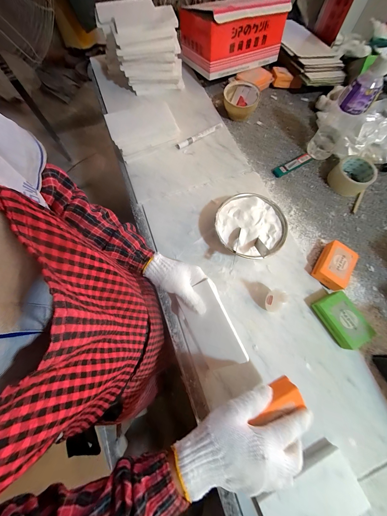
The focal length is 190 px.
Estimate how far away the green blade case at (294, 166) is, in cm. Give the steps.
Edge pixels: (273, 174), (310, 156)
Actual size parallel to the image plane ≈ 11.0 cm
Apparent size = √((310 − 273)² + (174 − 156)²) = 41 px
Distance from the camera = focal length × actual size / apparent size = 190 × 11.0 / 41 = 51.0 cm
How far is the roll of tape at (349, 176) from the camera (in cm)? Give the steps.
Edge pixels: (334, 192), (367, 160)
Actual size parallel to the image plane ≈ 11.3 cm
Apparent size = √((367 − 334)² + (192 − 160)²) = 46 px
Distance from the camera = focal length × actual size / apparent size = 190 × 11.3 / 46 = 46.7 cm
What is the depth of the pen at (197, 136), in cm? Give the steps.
Edge pixels: (176, 148), (223, 124)
Actual size parallel to the image plane ≈ 14.2 cm
Apparent size = √((223 − 176)² + (148 − 124)²) = 53 px
Distance from the camera = focal length × actual size / apparent size = 190 × 14.2 / 53 = 50.9 cm
